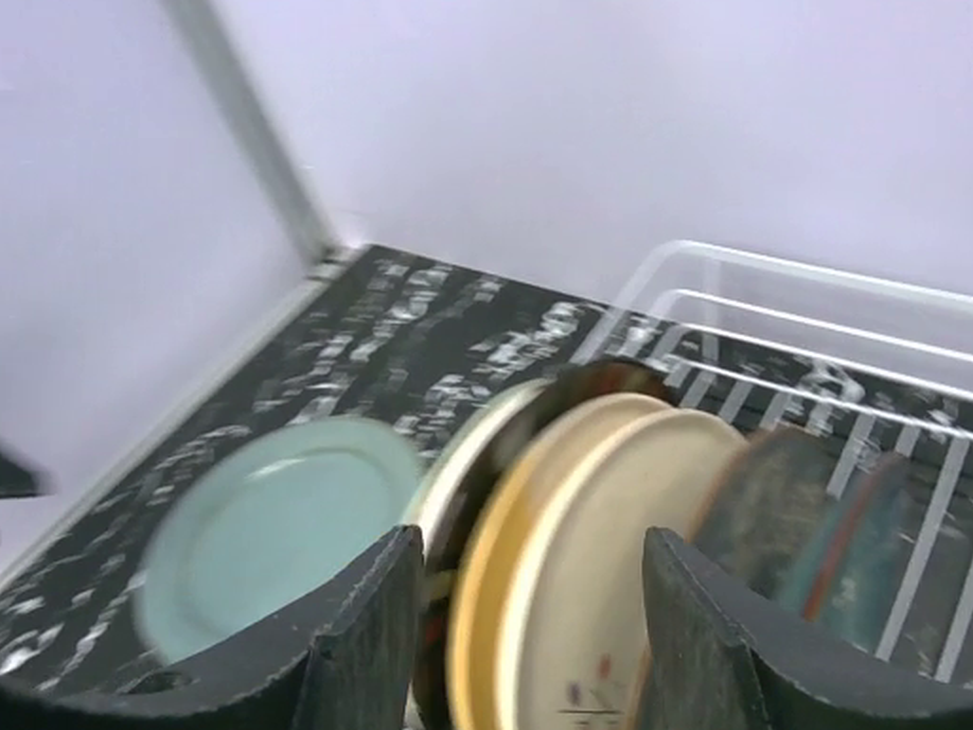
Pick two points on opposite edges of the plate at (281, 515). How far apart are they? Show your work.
Real size ≈ 21.8 cm
Opposite edges: (135, 609), (402, 439)
Apparent size = √((402 − 135)² + (609 − 439)²) = 317 px
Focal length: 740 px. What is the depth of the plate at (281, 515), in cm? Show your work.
Distance from the camera = focal length × real size / apparent size = 740 × 21.8 / 317 = 50.9 cm
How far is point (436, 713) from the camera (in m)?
0.300
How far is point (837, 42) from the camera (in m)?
0.396
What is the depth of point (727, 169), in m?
0.495
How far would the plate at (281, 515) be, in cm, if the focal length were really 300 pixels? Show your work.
Distance from the camera = focal length × real size / apparent size = 300 × 21.8 / 317 = 20.6 cm
